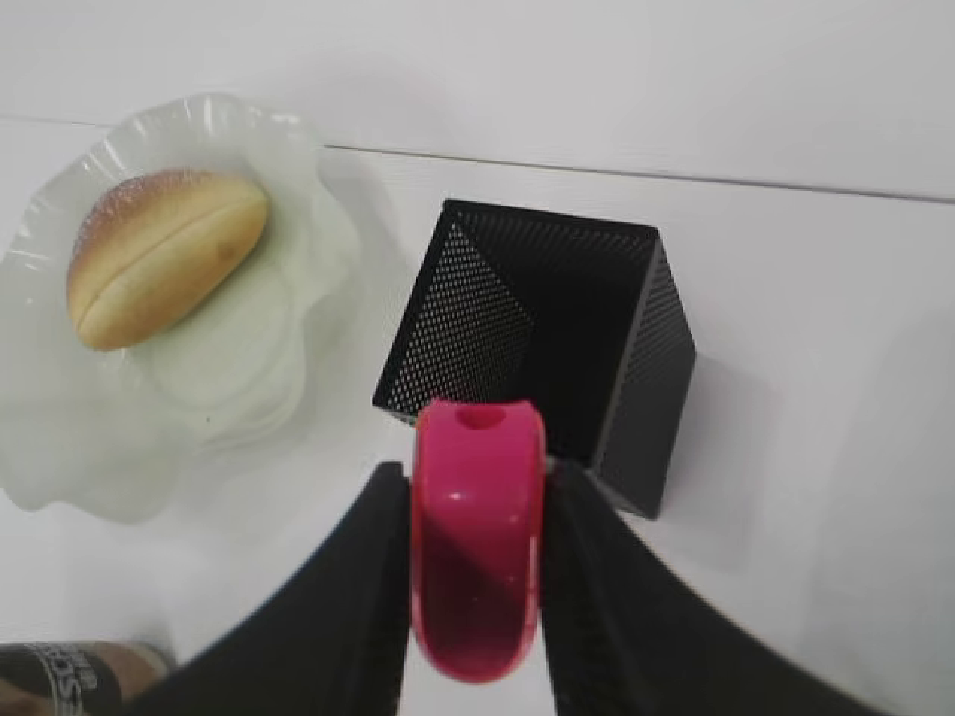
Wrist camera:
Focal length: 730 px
width of the small pink plastic pencil sharpener? Measure in millimetres. Return JSON. -> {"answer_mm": 19}
What is the longest dimension of the small pink plastic pencil sharpener? Measure in millimetres. Return JSON. -> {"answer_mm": 42}
